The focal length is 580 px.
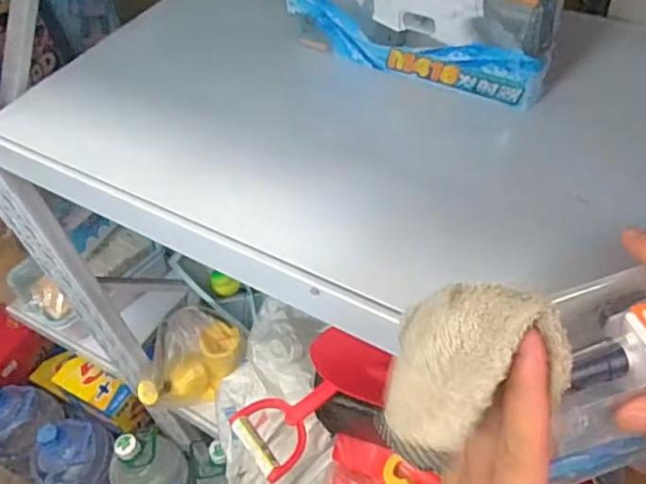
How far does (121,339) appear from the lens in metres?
1.057

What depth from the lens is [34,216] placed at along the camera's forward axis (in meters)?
0.806

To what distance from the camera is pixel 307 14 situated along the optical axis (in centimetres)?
67.8

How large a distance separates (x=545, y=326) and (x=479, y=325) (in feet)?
0.090

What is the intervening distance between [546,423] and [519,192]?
1.763ft

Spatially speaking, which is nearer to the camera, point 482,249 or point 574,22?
point 574,22

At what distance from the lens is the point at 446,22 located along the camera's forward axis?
23.42 inches

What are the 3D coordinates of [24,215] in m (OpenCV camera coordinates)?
(-0.407, -0.037, 0.812)

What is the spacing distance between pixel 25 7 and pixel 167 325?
60.9cm

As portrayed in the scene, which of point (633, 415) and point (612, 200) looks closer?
point (633, 415)

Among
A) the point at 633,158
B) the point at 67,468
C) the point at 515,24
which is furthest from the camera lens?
the point at 67,468

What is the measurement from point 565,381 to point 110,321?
0.917 meters

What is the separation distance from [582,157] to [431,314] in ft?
1.701

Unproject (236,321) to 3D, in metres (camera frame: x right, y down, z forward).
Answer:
(-0.169, 0.155, 1.149)

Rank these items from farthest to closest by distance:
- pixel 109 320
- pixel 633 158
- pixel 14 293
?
pixel 14 293 → pixel 109 320 → pixel 633 158

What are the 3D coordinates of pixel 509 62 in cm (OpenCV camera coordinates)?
(18.4, -17.7, 57.0)

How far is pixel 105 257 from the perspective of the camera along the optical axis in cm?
131.4

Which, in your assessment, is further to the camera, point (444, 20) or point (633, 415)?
point (444, 20)

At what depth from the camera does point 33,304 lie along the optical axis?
1258 millimetres

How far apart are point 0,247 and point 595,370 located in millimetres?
1251

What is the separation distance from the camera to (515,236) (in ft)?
2.450

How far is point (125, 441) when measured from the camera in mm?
1372

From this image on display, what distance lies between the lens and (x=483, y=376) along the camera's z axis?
226mm
